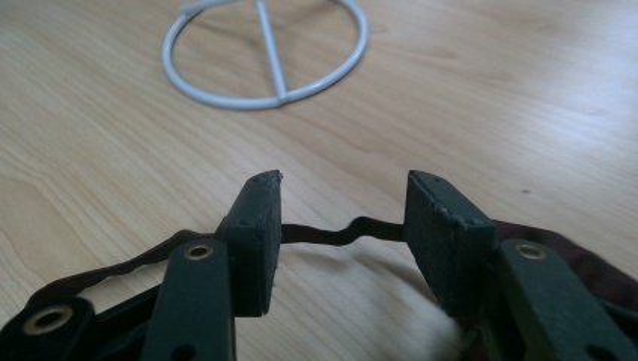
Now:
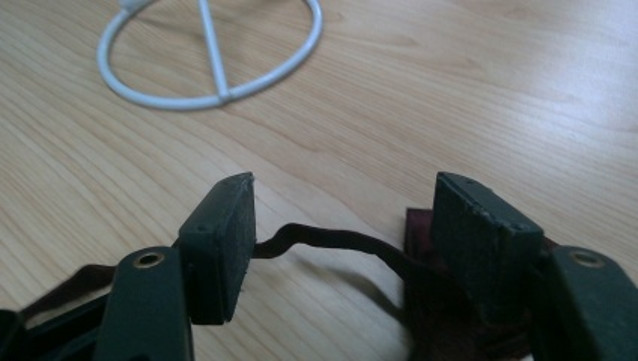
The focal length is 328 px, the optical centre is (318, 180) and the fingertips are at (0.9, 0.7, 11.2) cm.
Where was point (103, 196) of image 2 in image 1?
[177, 184]
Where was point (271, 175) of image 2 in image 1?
[328, 171]
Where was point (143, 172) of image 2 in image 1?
[212, 164]
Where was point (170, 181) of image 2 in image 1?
[237, 173]
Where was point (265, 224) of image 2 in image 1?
[328, 216]
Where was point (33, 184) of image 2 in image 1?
[115, 171]
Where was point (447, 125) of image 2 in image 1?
[486, 132]
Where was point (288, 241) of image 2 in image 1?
[354, 233]
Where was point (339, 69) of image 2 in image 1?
[385, 78]
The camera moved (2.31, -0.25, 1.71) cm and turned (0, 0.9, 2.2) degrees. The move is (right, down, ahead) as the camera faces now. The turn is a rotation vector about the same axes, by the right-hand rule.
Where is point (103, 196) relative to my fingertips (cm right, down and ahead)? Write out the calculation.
In image 1: (177, 184)
Lens distortion: small
Without the rotation = (177, 184) rotated by (0, -0.9, -2.2) degrees = (171, 190)
Shift in x = 171 − 103 = 68 px
Pixels from centre = 171 − 318 = -147 px
Depth = (focal length × move right − pixels from centre × move ahead) ÷ shift = (328 × 2.31 − (-147) × 1.71) ÷ 68 = (757.68 − (-251.37)) ÷ 68 = 1009.05 ÷ 68 = 14.8 cm
Right of the camera = (x − centre x) × depth ÷ focal length = (103 − 318) × 14.8 ÷ 328 = -9.7 cm
Down from the camera = (y − centre y) × depth ÷ focal length = (196 − 180) × 14.8 ÷ 328 = 0.7 cm
Offset = (right, down, depth) − fingertips = (-9.7, 0.7, 14.8) − (0.9, 0.7, 11.2) = (-10.6, 0.0, 3.6) cm
Between the fingers? no
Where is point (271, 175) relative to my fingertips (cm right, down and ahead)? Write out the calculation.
In image 1: (328, 171)
Lens distortion: small
Without the rotation = (328, 171) rotated by (0, -0.9, -2.2) degrees = (322, 171)
Shift in x = 322 − 271 = 51 px
Pixels from centre = 322 − 318 = 4 px
Depth = (focal length × move right − pixels from centre × move ahead) ÷ shift = (328 × 2.31 − 4 × 1.71) ÷ 51 = (757.68 − 6.84) ÷ 51 = 750.84 ÷ 51 = 14.7 cm
Right of the camera = (x − centre x) × depth ÷ focal length = (271 − 318) × 14.7 ÷ 328 = -2.1 cm
Down from the camera = (y − centre y) × depth ÷ focal length = (175 − 180) × 14.7 ÷ 328 = -0.2 cm
Offset = (right, down, depth) − fingertips = (-2.1, -0.2, 14.7) − (0.9, 0.7, 11.2) = (-3.0, -0.9, 3.5) cm
Between the fingers? no
